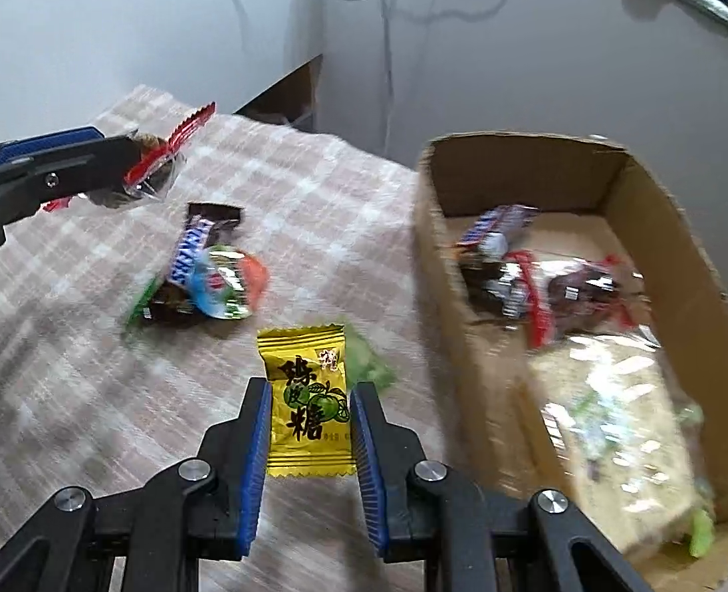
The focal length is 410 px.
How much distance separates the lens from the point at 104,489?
0.157 meters

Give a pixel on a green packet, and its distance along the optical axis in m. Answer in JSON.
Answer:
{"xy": [370, 368], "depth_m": 0.206}

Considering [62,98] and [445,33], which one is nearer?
[62,98]

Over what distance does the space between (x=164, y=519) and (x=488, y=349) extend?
7.23 inches

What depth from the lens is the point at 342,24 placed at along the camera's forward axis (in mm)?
597

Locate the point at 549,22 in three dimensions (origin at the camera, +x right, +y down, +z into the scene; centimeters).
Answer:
(27.6, -37.4, 43.8)

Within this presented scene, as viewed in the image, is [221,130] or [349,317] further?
[221,130]

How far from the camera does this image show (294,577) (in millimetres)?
148

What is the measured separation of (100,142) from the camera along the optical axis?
123mm

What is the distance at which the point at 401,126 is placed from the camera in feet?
2.337

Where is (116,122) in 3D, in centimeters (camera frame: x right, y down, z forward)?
(-23.2, -16.9, 31.4)

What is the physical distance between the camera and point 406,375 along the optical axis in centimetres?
20.7

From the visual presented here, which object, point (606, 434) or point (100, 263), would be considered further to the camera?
point (100, 263)

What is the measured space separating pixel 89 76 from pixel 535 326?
443 mm

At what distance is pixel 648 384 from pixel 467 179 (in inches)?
6.15

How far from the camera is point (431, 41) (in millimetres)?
556

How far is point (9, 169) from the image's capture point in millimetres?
89

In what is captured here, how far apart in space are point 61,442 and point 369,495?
18.5 cm
